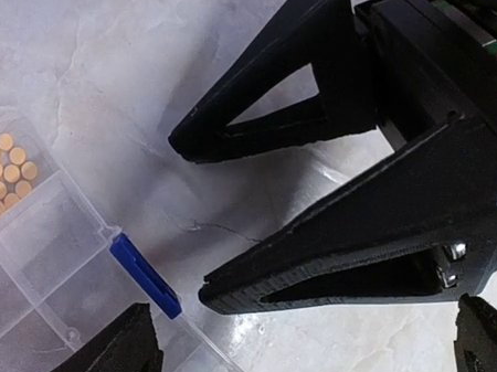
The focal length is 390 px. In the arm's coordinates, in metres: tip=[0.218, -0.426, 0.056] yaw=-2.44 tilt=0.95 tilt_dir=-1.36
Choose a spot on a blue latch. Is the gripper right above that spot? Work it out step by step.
Blue latch: at (125, 252)
Where the gripper would land: (232, 308)
Offset right in the picture ≈ -0.043 m
Offset up in the picture ≈ 0.018 m
Picture right, in the arm's axes = (cos(yaw), sin(yaw)) = (cos(-2.44), sin(-2.44)) = (-0.764, -0.645)
Picture up, in the arm's axes = (-sin(yaw), cos(yaw)) = (0.645, -0.764)
Move = offset right × picture right + offset up × picture up = -0.043 × (-0.764, -0.645) + 0.018 × (0.645, -0.764) = (0.044, 0.014) m
Target = tip + move = (0.218, -0.426) + (0.044, 0.014) = (0.262, -0.412) m
Distance to move = √(0.044² + 0.014²) = 0.046 m
Lined up (within 0.02 m)? 0.046 ≥ 0.02, so no
